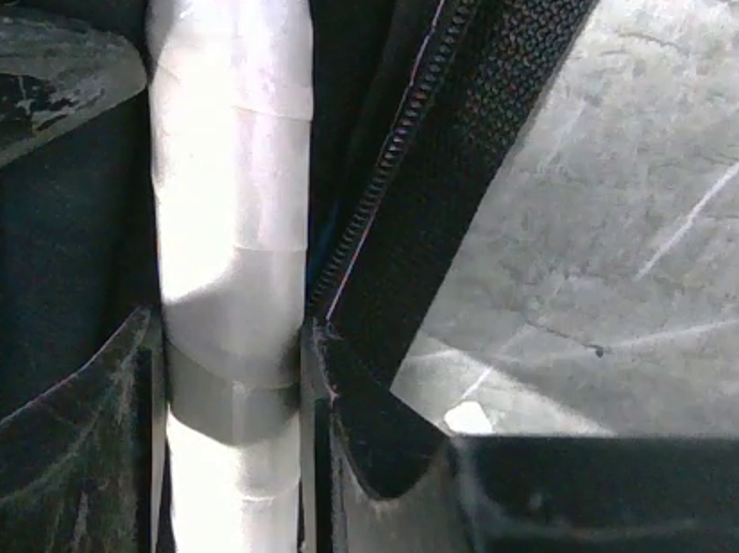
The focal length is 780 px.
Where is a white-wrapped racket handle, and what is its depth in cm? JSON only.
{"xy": [226, 167], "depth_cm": 11.6}
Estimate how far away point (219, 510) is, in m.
0.144
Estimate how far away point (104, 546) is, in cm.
8.0
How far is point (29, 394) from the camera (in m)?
0.161
